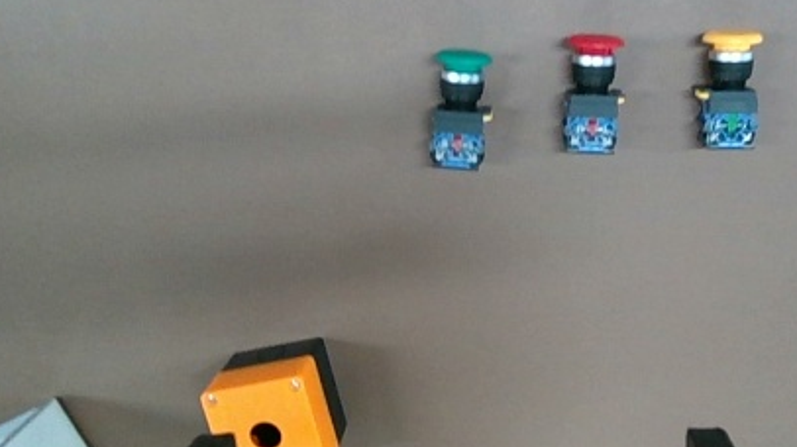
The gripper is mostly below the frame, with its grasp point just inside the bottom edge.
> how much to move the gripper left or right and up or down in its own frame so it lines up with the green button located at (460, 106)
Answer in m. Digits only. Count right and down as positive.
(-0.021, -0.060)
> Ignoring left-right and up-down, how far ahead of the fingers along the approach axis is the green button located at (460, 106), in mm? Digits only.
357
